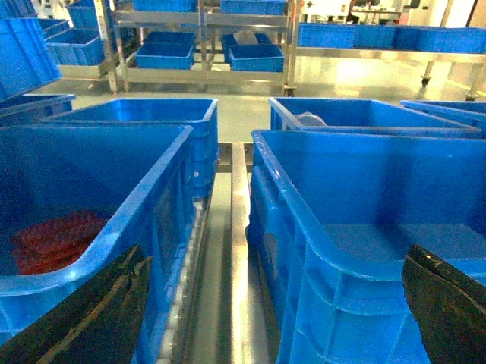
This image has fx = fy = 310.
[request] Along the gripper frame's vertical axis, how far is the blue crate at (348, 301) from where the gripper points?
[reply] 6.8 centimeters down
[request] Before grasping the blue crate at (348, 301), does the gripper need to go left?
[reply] Nope
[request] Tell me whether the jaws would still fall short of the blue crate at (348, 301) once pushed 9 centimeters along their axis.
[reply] Nope
